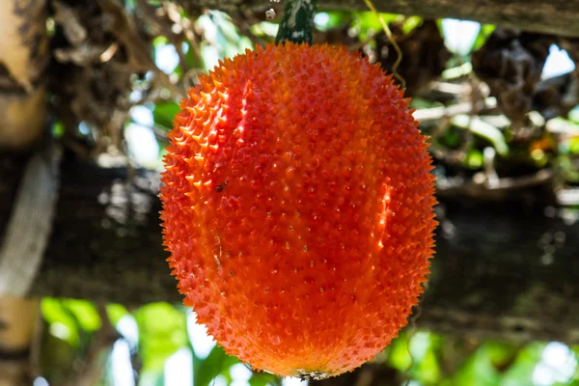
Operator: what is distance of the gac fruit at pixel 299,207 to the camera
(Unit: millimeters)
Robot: About 486 mm.
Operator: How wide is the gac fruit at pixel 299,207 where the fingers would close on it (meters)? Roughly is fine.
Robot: It measures about 0.12 m.
